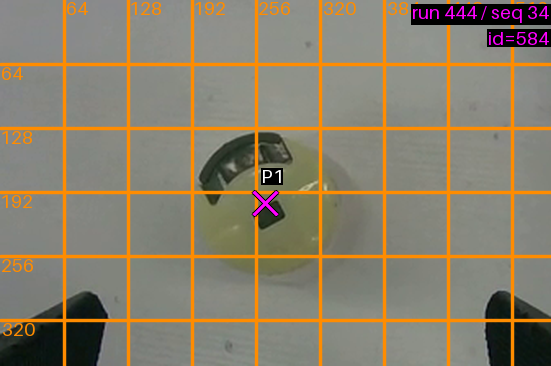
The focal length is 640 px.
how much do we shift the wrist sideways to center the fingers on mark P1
0.009 m left
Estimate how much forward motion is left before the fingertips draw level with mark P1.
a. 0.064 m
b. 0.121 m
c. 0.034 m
a. 0.064 m
